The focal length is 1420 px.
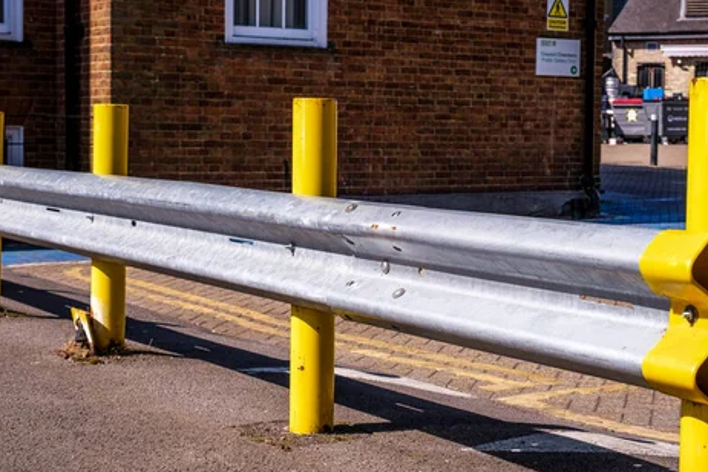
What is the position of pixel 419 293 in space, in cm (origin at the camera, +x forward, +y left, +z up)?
(445, -20, -18)

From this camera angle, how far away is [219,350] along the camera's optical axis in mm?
7262

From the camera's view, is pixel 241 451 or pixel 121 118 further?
pixel 121 118

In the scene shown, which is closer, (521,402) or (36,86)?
(521,402)

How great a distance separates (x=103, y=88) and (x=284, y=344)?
6.27 metres

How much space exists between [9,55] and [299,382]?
9901mm

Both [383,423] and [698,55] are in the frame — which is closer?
[383,423]

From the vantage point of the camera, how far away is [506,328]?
3986 millimetres

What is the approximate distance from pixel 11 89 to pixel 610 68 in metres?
39.4

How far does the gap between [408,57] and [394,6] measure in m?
0.57

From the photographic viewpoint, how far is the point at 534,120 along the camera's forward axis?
16484mm

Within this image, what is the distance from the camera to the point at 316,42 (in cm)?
1481

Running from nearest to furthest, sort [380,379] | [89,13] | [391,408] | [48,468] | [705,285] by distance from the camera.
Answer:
[705,285] < [48,468] < [391,408] < [380,379] < [89,13]

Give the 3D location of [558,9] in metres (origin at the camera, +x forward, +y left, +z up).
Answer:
(16.50, -2.38, 2.63)

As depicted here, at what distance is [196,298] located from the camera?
9867mm

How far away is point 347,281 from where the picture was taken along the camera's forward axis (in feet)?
15.8

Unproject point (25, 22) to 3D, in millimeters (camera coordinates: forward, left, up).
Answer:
(14297, 3318, 2158)

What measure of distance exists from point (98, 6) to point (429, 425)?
30.1 feet

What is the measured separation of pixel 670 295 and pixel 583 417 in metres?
3.09

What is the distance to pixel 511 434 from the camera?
210 inches

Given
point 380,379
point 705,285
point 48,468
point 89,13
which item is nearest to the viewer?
point 705,285

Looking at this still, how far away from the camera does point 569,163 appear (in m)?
16.9

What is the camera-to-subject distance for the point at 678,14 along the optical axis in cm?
5034
